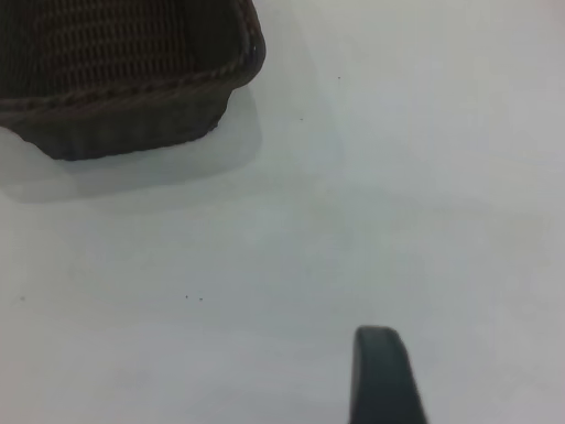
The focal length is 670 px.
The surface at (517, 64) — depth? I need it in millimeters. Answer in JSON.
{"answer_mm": 612}
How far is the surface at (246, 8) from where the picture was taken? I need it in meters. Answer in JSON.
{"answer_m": 0.448}
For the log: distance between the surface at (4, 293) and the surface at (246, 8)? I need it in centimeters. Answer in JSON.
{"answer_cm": 25.0}
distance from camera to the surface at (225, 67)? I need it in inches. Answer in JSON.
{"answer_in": 17.0}
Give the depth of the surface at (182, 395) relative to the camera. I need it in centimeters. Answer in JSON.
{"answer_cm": 42.5}
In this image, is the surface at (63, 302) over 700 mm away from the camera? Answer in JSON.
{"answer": false}
